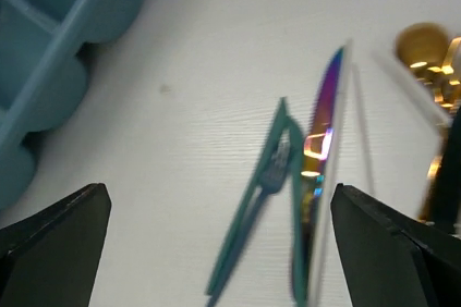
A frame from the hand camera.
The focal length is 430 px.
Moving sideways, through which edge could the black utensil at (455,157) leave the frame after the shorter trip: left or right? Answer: right
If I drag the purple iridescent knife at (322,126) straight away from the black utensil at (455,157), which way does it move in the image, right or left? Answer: left
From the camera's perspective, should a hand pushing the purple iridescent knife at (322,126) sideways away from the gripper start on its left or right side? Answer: left
